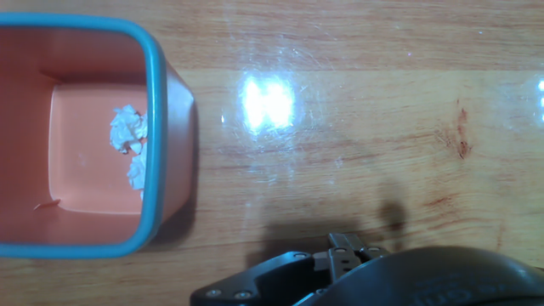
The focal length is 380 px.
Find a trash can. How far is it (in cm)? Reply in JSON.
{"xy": [83, 65], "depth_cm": 34.9}
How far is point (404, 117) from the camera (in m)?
0.402
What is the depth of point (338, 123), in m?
0.402
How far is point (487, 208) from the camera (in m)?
0.401
